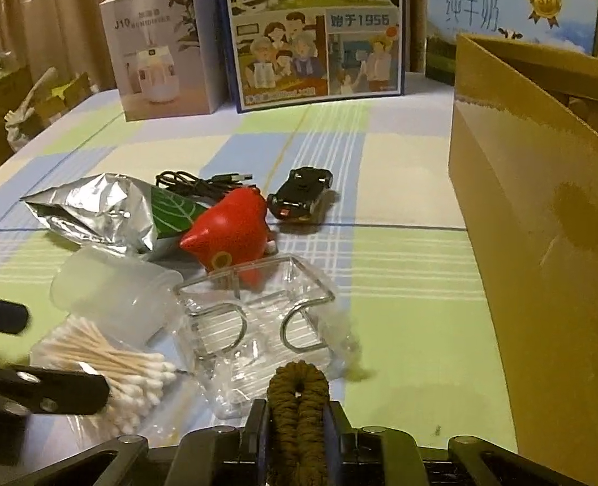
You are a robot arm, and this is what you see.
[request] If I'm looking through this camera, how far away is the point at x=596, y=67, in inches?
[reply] Around 10.5 in
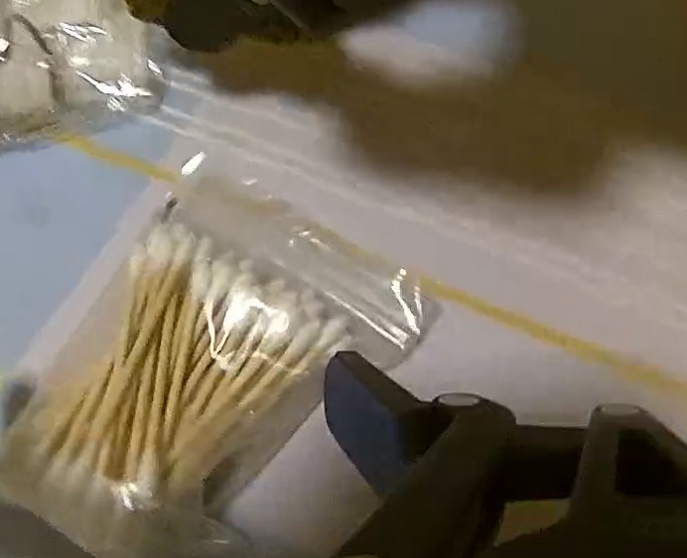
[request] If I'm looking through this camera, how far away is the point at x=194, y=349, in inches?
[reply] Around 6.4 in
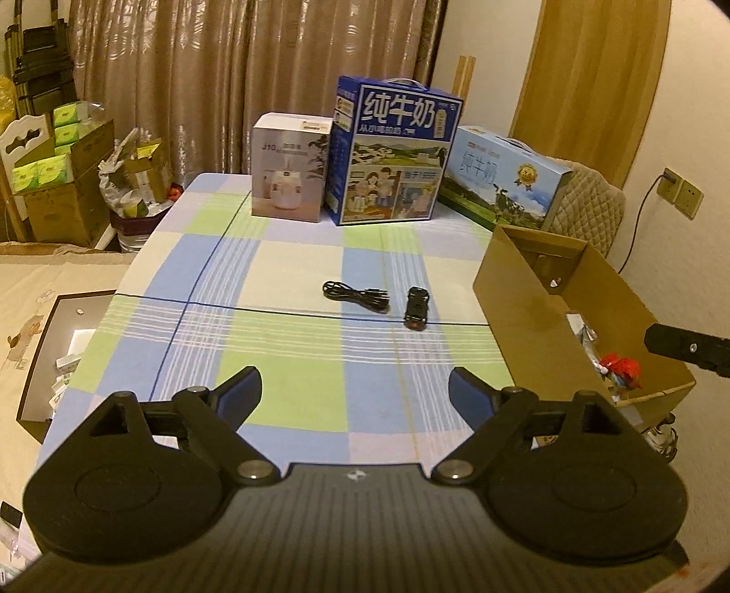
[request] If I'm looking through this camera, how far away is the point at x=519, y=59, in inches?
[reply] Around 25.9 in
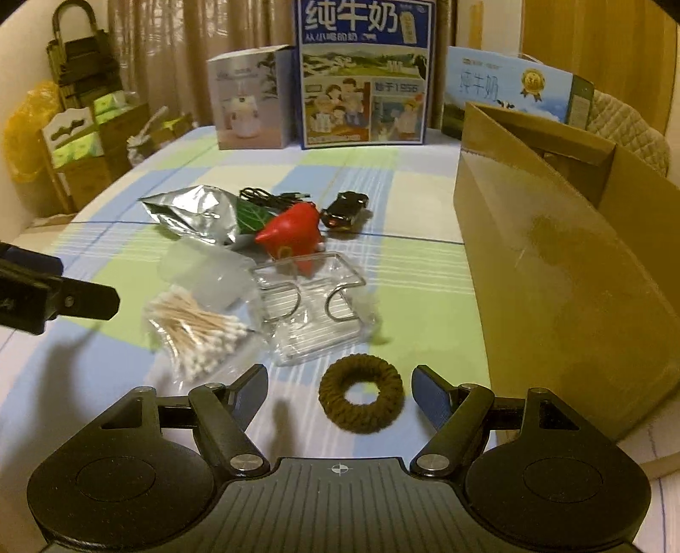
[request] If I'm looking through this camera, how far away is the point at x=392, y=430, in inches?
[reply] Around 6.4 in
